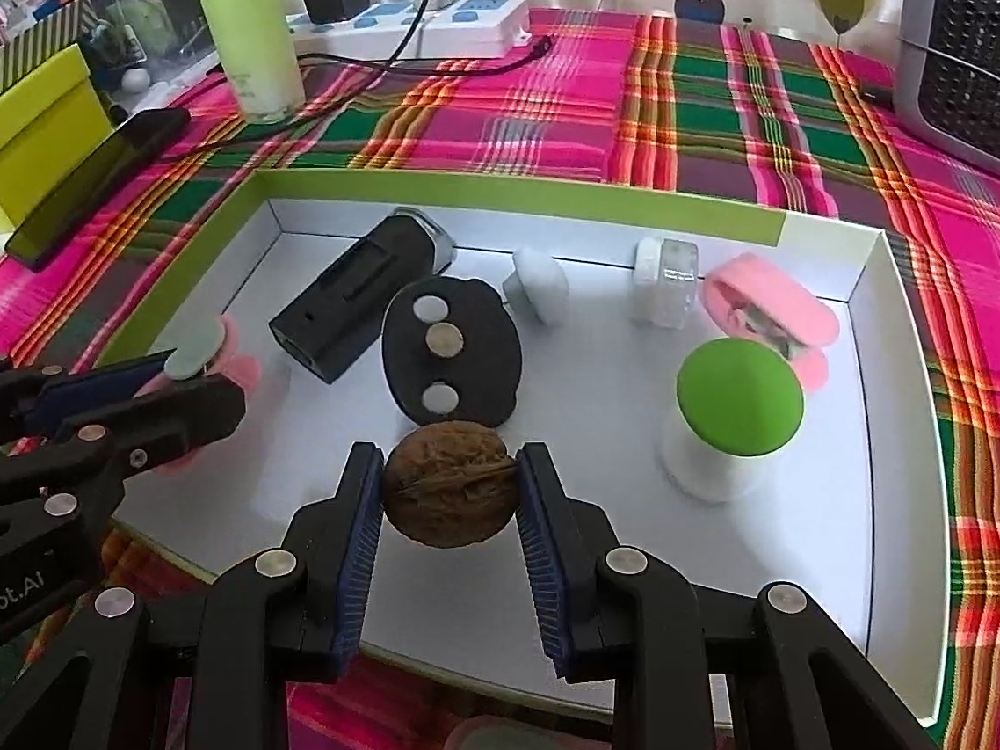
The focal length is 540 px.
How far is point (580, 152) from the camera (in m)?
0.239
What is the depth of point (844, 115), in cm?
24.4
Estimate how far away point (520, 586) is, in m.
0.124
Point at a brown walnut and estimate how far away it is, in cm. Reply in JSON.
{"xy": [449, 491], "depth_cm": 10.8}
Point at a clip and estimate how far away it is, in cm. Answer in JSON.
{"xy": [196, 354], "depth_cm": 14.4}
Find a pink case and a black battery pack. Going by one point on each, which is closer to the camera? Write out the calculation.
Pink case: at (768, 305), depth ≈ 13.8 cm
Black battery pack: at (350, 295), depth ≈ 17.4 cm
Compare the depths: 13.8 < 17.4
Answer: pink case
